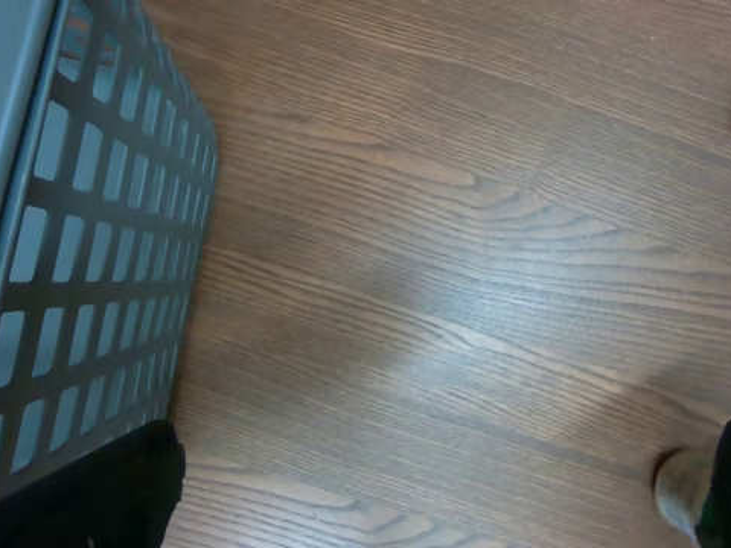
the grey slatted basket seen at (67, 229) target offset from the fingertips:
Left 5.1 inches, up 0.4 inches, forward 3.8 inches
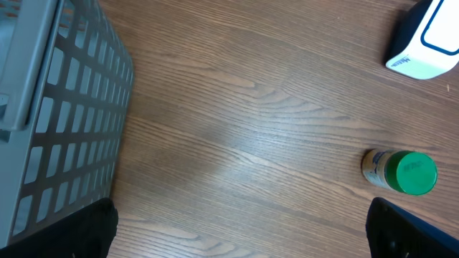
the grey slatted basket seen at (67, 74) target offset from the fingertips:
Left 4.8 inches, up 1.3 inches, forward 4.1 inches
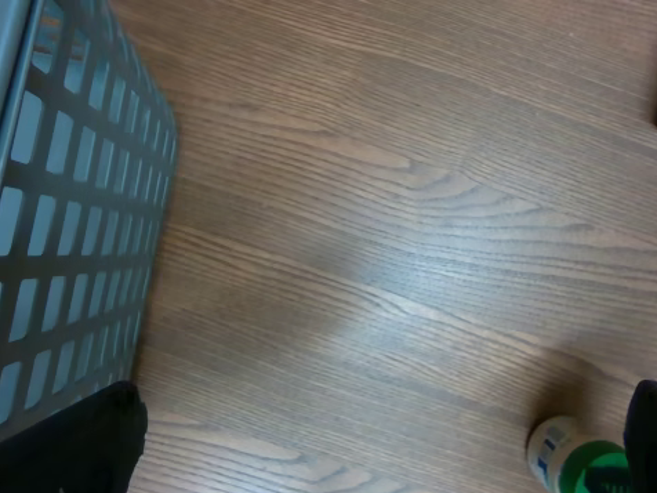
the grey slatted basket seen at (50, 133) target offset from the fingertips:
Left 4.8 inches, up 1.5 inches, forward 4.1 inches
